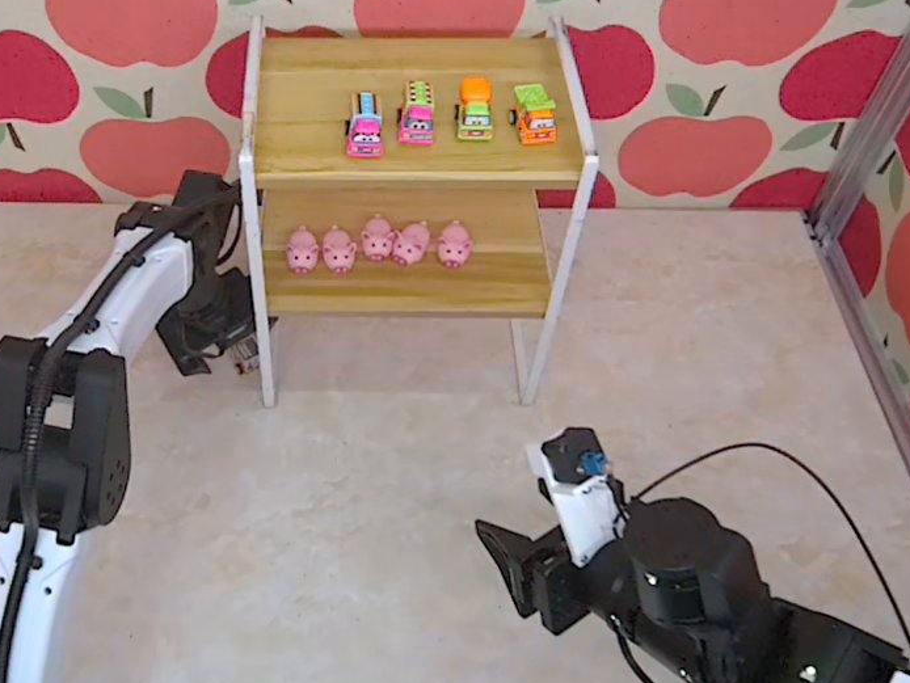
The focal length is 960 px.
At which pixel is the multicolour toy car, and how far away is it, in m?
(534, 114), 0.812 m
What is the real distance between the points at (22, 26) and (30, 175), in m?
0.219
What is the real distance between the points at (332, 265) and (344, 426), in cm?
19.4
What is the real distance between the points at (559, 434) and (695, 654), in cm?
16.0
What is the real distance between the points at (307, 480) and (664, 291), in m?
0.498
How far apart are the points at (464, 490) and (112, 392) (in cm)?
46.7
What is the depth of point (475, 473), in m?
1.005
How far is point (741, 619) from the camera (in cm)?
57.0
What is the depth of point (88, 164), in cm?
121.7
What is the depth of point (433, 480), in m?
0.998
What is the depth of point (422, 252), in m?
0.963
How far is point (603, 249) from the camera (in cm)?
120.6
